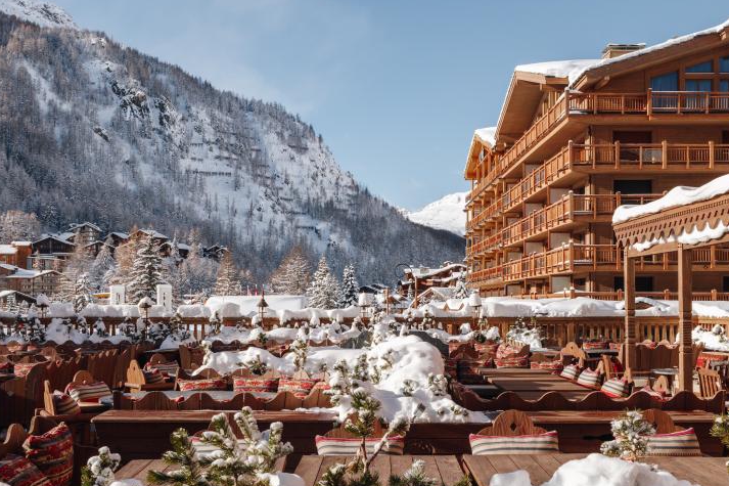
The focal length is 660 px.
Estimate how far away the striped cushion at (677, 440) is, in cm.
409.8
